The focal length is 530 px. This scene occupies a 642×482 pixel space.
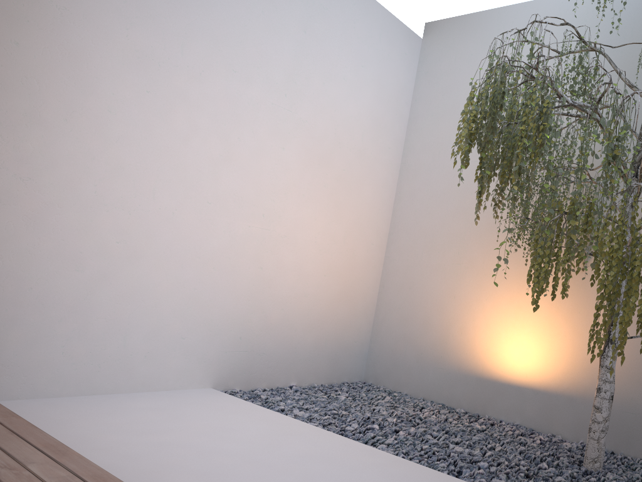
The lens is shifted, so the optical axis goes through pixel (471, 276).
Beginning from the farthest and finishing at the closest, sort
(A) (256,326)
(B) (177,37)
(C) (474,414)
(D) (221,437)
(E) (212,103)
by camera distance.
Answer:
1. (C) (474,414)
2. (A) (256,326)
3. (E) (212,103)
4. (B) (177,37)
5. (D) (221,437)

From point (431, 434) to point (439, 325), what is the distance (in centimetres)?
128

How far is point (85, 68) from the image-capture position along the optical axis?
2.76 m

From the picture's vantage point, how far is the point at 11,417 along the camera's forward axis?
6.55 ft

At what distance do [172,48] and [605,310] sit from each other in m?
2.93

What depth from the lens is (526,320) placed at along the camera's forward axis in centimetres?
401

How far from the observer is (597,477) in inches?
115

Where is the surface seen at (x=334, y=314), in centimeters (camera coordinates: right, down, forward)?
(-113, 31, 442)

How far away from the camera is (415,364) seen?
4511 millimetres

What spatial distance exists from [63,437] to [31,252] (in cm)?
102

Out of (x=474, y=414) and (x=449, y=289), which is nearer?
(x=474, y=414)

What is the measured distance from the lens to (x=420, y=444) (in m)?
3.09

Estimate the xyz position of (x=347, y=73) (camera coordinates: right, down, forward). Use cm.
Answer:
(-101, -163, 425)

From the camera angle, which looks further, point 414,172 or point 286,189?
point 414,172

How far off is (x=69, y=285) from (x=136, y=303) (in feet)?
1.17

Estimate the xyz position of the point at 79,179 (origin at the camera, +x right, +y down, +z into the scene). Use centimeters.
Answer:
(-208, -51, 279)

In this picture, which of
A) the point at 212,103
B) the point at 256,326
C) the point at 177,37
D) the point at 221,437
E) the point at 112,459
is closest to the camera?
the point at 112,459

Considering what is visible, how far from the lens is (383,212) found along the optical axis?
478cm

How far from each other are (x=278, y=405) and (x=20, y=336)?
4.63ft

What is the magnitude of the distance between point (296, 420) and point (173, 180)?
1.64m

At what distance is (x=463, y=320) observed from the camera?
4.31 m

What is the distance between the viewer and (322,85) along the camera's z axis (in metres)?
4.05

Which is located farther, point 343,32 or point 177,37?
point 343,32
